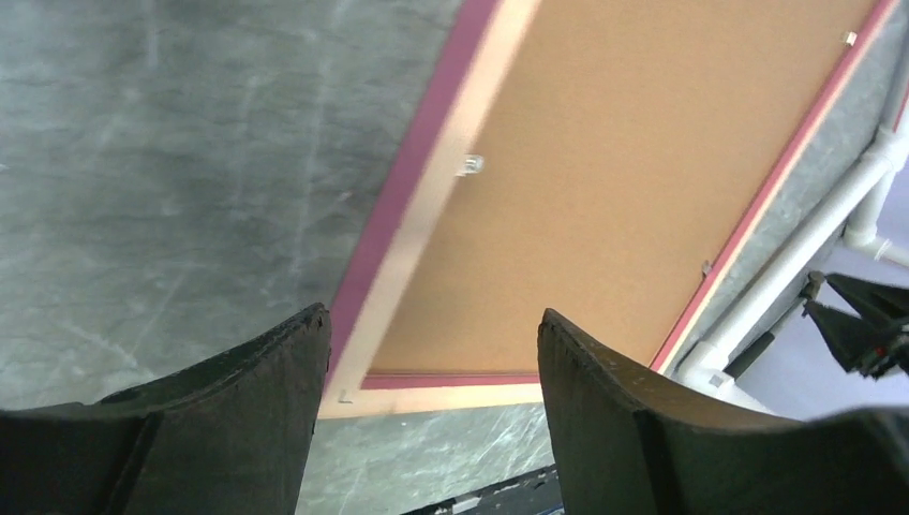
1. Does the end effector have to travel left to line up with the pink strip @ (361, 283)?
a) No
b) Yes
b) Yes
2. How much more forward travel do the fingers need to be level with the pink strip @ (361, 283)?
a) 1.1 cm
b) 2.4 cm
b) 2.4 cm
